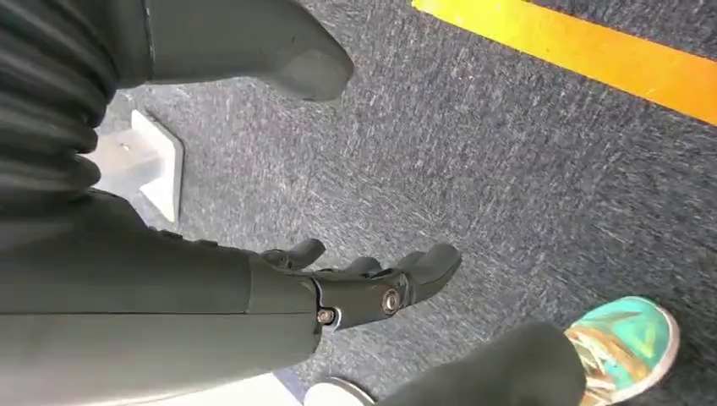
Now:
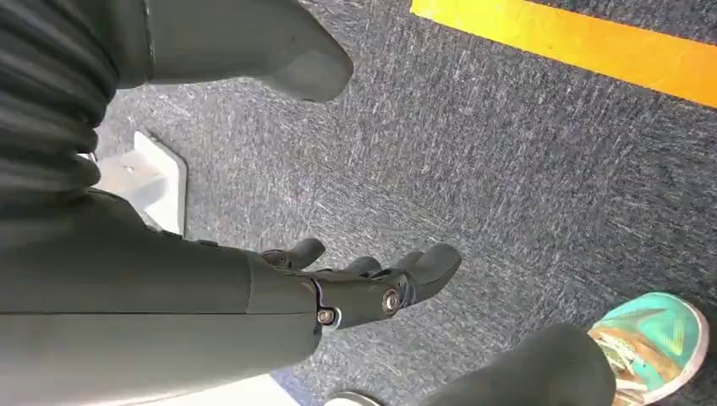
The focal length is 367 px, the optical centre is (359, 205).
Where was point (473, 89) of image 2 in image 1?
[470, 87]
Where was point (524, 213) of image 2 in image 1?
[512, 213]
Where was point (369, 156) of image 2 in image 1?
[365, 148]
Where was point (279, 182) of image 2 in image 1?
[274, 168]
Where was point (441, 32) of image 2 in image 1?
[442, 28]
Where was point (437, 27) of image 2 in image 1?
[438, 23]
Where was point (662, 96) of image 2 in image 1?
[652, 106]
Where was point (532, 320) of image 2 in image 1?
[513, 317]
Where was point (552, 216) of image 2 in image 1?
[539, 218]
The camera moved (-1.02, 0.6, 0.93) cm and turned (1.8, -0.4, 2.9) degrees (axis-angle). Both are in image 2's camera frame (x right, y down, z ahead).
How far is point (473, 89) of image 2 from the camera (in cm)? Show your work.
Match in image 1: (470, 87)
Lens distortion: small
Corrected for the turn = (470, 87) rotated by (-1.8, 0.4, -2.9) degrees = (466, 94)
Shift in x = 466 − 473 = -7 px, too small to triangulate
Depth by eye ≈ 63.1 cm
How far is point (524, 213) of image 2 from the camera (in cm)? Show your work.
Match in image 1: (512, 213)
Lens distortion: small
Corrected for the turn = (512, 213) rotated by (-1.8, 0.4, -2.9) degrees = (516, 217)
Shift in x = 516 − 524 = -8 px, too small to triangulate
Depth by eye ≈ 64.0 cm
